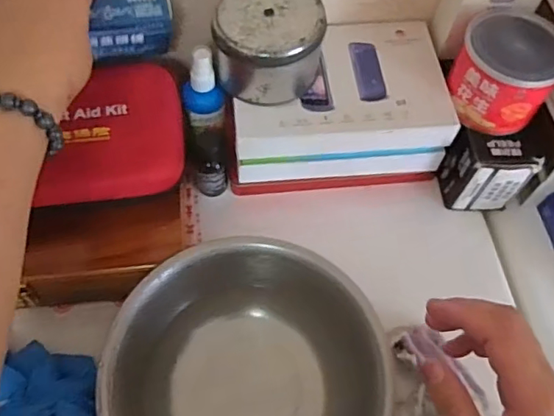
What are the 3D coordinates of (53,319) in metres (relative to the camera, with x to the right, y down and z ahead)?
(-0.203, 0.101, 0.501)

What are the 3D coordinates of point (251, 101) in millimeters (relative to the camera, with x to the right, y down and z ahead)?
(-21, -92, 469)

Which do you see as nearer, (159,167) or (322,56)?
(159,167)

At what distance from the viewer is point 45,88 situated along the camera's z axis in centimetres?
32.4

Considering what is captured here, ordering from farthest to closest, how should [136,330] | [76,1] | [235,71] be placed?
[235,71] > [136,330] > [76,1]

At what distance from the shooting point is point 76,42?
353 mm

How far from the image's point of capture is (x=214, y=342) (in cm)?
46.6

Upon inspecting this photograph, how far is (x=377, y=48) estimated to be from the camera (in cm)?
51.1

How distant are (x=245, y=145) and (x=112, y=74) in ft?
0.429

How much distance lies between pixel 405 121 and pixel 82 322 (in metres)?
0.347

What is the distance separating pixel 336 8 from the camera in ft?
1.655

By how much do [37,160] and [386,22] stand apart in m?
0.356

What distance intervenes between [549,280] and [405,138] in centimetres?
19.8

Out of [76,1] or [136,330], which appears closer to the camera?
[76,1]

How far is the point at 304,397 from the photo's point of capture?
0.480 m

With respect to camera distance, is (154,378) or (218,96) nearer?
(154,378)

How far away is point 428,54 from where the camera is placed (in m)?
0.512

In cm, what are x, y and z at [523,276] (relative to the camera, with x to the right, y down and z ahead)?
(23.3, 6.4, 53.2)

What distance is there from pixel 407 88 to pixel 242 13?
0.530ft

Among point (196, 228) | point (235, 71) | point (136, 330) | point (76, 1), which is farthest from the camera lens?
point (196, 228)

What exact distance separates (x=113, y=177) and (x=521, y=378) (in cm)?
31.2

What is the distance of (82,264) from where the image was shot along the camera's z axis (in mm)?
481

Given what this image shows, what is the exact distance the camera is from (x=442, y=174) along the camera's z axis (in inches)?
22.05
